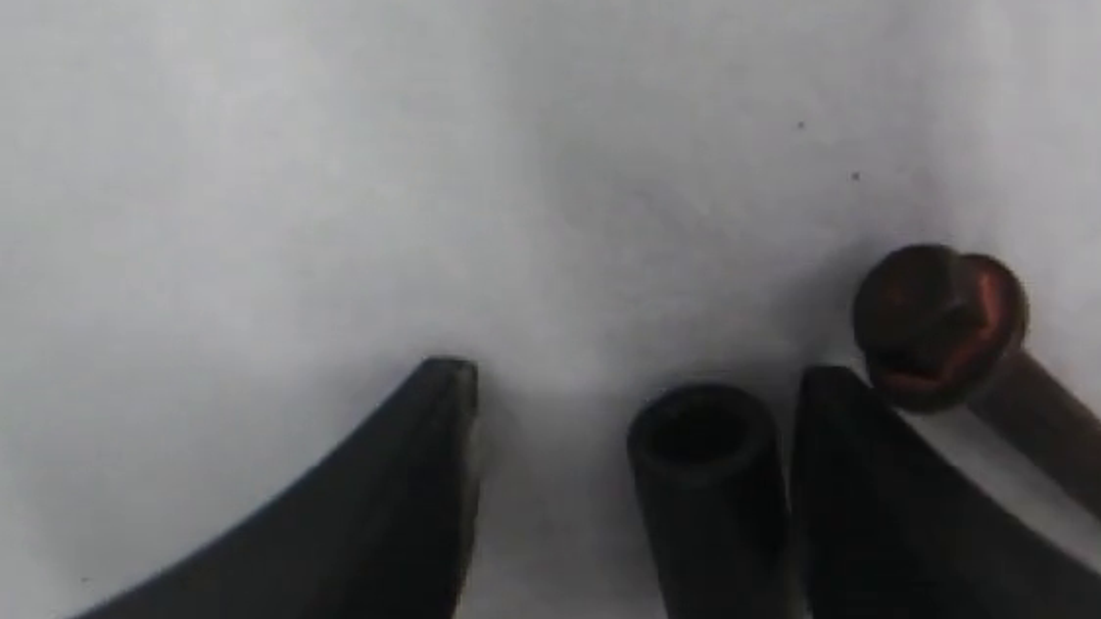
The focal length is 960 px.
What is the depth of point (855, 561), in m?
0.104
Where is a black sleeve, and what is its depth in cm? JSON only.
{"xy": [716, 529], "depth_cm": 11.3}
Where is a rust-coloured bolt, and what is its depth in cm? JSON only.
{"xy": [1041, 420], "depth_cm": 11.5}
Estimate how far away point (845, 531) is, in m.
0.107
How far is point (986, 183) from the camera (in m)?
0.118
